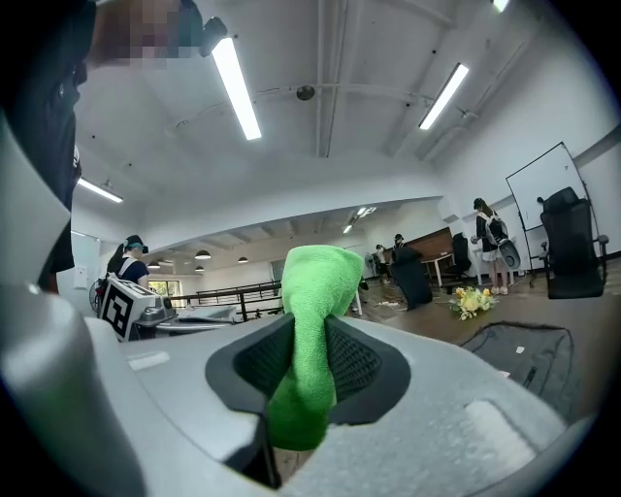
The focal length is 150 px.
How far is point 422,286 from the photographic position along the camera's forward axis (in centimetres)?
125.0

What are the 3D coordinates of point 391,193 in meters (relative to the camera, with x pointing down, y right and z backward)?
(-0.953, 1.573, -2.608)

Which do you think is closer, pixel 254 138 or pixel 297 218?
pixel 254 138

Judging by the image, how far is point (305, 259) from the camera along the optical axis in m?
0.12

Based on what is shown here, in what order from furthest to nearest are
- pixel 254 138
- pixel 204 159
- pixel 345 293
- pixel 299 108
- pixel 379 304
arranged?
pixel 379 304 > pixel 204 159 > pixel 299 108 > pixel 254 138 > pixel 345 293

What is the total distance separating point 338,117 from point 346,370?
9.497 ft

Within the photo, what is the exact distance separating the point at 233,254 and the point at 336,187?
4511 millimetres

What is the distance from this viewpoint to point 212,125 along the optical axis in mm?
1704

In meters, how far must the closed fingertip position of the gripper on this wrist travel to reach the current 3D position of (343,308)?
0.03

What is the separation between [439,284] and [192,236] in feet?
17.97

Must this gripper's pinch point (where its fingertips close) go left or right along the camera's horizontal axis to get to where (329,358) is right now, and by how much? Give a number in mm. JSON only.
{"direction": "right", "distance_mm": 20}

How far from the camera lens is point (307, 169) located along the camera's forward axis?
104.58 inches

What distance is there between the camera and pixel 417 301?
1.16 metres

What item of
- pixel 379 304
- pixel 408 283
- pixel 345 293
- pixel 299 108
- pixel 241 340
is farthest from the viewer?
pixel 379 304

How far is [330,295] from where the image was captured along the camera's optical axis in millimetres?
104

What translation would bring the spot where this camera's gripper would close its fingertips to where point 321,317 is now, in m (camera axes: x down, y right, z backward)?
(0.000, 0.014, 0.011)

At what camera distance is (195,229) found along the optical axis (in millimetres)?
2421

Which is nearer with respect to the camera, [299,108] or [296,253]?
[296,253]

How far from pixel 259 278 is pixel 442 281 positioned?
5.60 metres

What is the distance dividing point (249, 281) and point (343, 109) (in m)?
5.52

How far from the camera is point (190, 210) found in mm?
2479

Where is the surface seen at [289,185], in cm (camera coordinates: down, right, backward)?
(-103.3, -40.8, -258.4)

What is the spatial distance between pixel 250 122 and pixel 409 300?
8.035ft

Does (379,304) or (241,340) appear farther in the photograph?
(379,304)

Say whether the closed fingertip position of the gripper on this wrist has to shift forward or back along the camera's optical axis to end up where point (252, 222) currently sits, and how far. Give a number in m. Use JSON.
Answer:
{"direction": "forward", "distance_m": 2.345}

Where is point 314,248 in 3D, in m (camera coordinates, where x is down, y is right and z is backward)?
(0.006, 0.003, -0.125)

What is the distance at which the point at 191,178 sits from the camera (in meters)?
2.59
